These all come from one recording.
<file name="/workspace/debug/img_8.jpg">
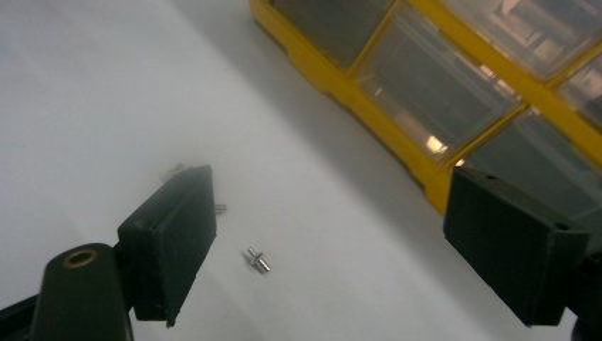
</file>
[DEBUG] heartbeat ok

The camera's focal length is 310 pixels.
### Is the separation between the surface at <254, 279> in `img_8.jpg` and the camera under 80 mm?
no

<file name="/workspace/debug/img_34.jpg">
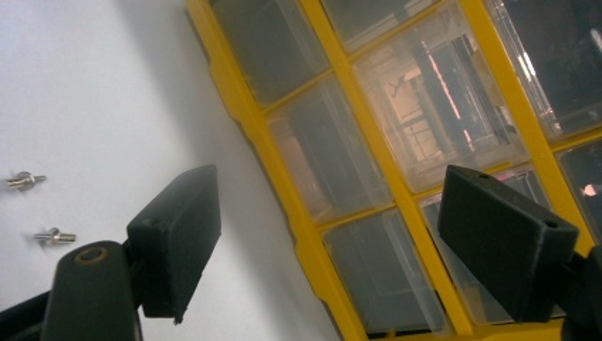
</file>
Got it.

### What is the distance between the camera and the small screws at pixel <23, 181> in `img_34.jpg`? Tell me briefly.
Looks like 145 mm.

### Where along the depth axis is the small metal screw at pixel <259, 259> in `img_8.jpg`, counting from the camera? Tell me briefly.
About 172 mm from the camera.

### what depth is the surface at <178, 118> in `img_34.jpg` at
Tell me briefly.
Maybe 241 mm.

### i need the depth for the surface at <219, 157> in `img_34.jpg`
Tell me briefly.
Looks like 263 mm.

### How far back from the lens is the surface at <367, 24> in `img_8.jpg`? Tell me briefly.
About 264 mm.

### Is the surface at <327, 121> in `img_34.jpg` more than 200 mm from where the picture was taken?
yes

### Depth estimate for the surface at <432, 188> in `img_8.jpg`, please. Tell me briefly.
Estimated at 271 mm.

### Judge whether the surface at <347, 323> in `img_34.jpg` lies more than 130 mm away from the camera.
yes

